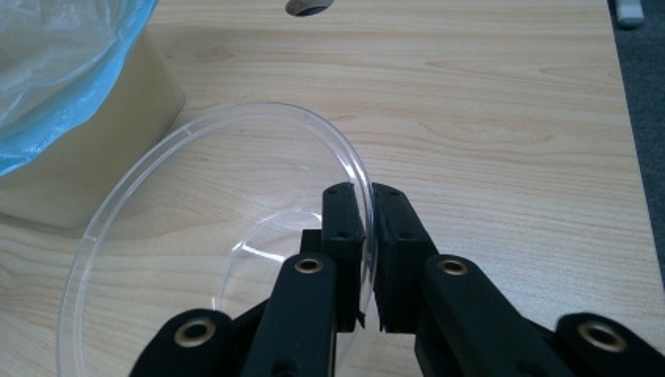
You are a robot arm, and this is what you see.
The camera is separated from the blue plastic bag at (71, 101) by 174 millimeters.
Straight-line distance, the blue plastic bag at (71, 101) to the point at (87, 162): 46 millimeters.
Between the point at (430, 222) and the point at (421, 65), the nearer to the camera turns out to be the point at (430, 222).
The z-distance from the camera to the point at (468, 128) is 214 millimeters.
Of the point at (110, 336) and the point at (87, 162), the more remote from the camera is the point at (87, 162).
